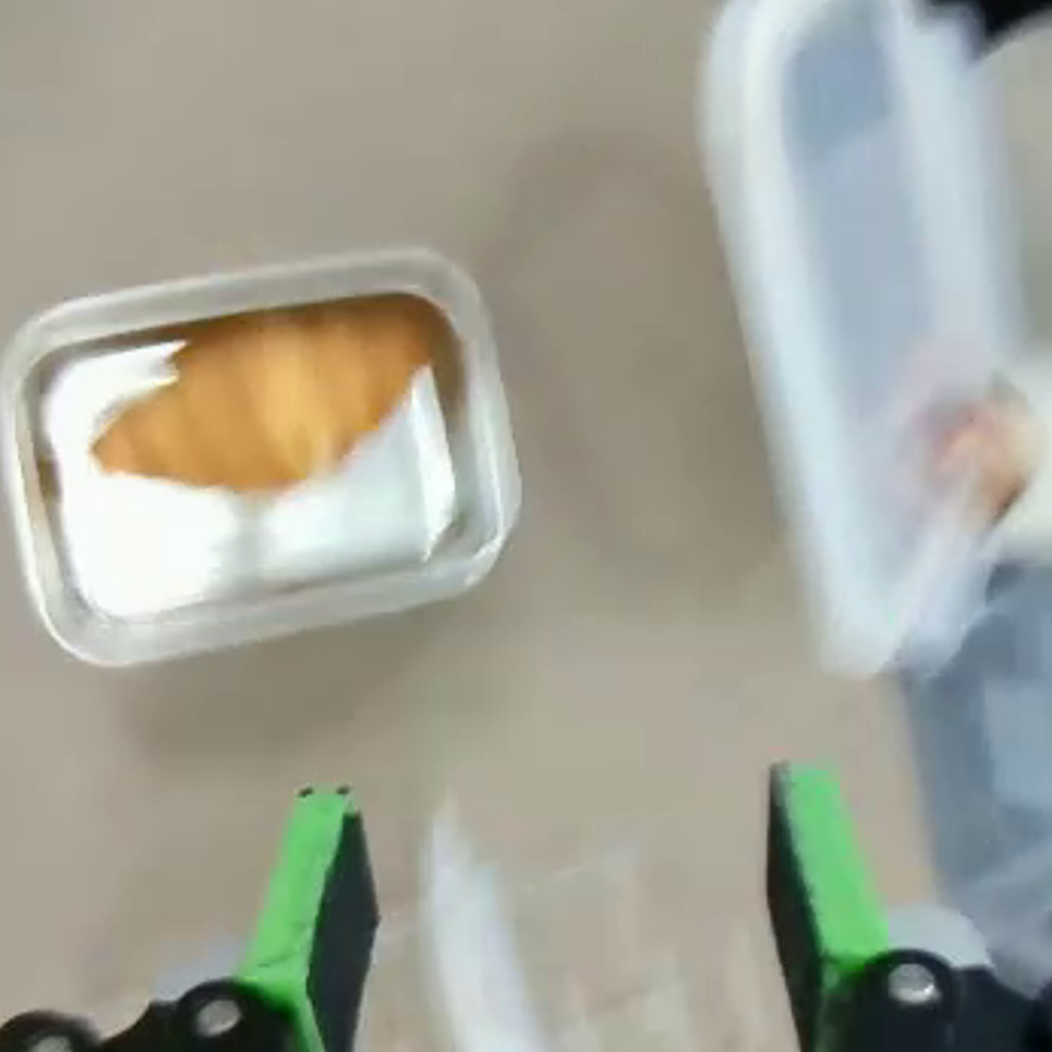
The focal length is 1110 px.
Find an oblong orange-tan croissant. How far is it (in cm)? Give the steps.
Pixel: (277, 392)
Edges: (257, 312), (281, 487)
Apparent size = √((281 - 257)² + (487 - 312)²) = 177 px
Physical size ≈ 6.9 cm
Depth = focal length × physical size / apparent size = 1110 × 6.9 / 177 = 43.3 cm
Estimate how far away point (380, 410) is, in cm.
43.5
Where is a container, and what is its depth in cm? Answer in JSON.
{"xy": [432, 471], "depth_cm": 47.3}
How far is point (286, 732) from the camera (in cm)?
45.7
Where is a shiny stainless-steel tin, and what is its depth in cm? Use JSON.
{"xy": [116, 319], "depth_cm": 38.9}
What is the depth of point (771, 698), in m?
0.539
